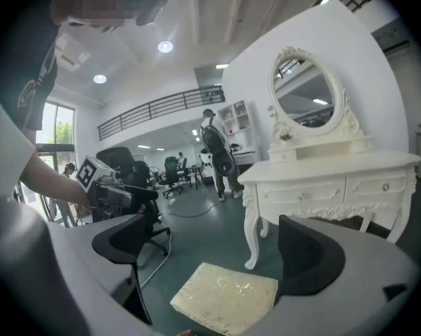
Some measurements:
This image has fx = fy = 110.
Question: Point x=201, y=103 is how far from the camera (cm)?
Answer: Roughly 349.0 cm.

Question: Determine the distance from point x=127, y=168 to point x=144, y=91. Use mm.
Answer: My estimate is 4348 mm.

